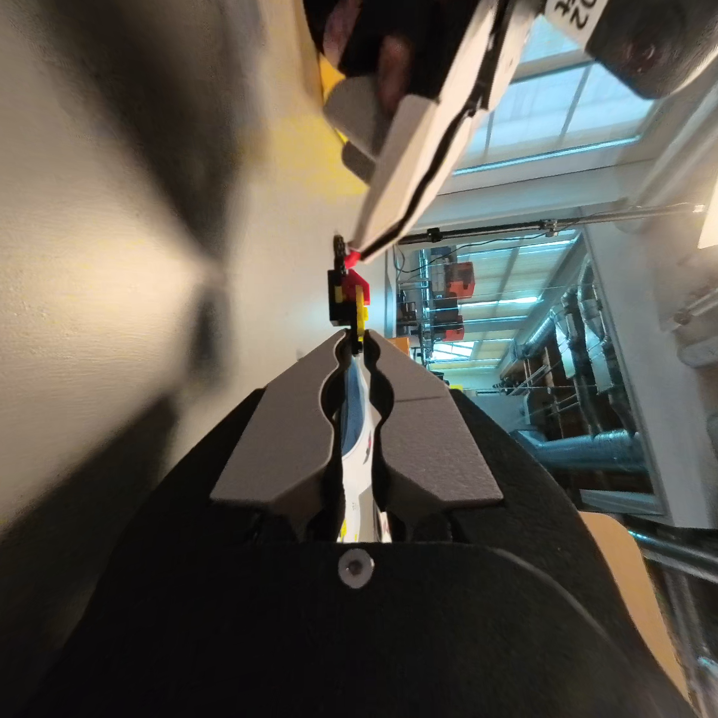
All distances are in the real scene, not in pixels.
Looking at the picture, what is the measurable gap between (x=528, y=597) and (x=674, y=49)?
215 mm

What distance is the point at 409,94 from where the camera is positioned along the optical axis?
122mm

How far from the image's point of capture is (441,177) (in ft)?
0.558

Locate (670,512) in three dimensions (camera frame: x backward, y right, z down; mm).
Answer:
(-2152, 2227, 1099)

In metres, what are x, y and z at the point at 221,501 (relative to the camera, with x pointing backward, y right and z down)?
(-0.065, -0.029, 0.031)

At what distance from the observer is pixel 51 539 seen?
68 millimetres

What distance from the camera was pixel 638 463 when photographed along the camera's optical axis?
311.8 centimetres

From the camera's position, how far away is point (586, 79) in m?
2.439

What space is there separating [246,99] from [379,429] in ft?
0.586

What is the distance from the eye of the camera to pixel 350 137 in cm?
14.1

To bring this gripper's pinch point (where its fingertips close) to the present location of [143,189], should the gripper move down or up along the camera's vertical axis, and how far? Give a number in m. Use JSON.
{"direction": "up", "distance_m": 0.040}

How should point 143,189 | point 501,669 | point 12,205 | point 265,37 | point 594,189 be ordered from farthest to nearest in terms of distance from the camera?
point 594,189, point 265,37, point 143,189, point 12,205, point 501,669

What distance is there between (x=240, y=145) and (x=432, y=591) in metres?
0.185

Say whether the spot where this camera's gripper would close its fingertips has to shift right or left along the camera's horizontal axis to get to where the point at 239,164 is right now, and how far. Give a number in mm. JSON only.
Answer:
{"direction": "left", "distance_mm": 57}

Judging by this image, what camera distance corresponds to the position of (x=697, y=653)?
231.2cm

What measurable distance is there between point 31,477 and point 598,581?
0.373 ft

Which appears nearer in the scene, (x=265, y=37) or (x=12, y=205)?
(x=12, y=205)

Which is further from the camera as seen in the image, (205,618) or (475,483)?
(475,483)

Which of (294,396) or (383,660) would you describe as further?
(294,396)

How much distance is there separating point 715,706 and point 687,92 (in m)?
4.398

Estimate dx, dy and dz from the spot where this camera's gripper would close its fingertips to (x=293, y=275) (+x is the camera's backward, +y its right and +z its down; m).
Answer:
(-0.043, -0.042, -0.041)

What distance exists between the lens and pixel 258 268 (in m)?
0.157

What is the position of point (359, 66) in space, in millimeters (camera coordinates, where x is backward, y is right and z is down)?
(-137, 0, -133)

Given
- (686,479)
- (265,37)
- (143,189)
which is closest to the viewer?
(143,189)

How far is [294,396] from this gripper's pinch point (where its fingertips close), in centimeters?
6.8

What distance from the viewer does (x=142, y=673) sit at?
0.131ft

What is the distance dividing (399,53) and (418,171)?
4.4 cm
